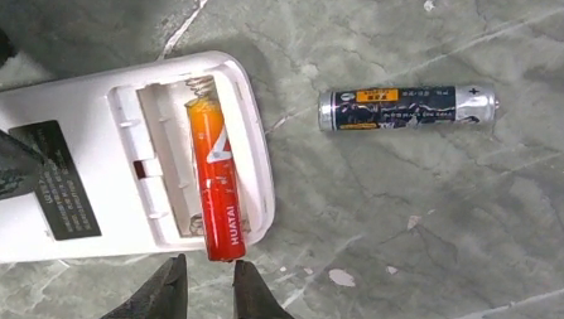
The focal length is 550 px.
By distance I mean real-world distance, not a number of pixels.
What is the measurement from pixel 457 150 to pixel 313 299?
0.064m

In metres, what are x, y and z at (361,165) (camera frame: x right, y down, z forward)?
(0.022, 0.002, 0.155)

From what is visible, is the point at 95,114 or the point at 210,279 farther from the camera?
the point at 210,279

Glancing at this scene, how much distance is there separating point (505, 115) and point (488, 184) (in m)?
0.019

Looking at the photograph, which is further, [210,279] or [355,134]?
[210,279]

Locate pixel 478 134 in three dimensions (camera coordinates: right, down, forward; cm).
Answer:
(5.0, -0.6, 14.7)

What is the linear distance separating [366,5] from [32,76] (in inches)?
3.89

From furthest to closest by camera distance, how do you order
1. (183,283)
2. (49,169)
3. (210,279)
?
(210,279), (49,169), (183,283)

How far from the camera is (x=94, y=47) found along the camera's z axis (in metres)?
0.155

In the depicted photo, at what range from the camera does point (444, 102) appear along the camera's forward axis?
137mm

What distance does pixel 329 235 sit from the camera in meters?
0.165

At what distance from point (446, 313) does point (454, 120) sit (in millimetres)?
65

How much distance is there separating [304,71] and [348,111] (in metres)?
0.017

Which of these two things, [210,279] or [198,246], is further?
[210,279]

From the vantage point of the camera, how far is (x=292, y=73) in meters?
0.149

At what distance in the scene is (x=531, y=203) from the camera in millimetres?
152

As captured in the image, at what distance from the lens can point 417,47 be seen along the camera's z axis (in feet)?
0.464

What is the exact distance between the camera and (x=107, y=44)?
153 mm

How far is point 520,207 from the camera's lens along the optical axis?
0.500ft

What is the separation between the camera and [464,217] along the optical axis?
0.513 ft

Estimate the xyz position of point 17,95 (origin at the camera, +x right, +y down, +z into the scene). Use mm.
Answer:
(-74, -18, 148)

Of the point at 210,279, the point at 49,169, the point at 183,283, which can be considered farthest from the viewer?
the point at 210,279

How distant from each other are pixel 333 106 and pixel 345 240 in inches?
1.77
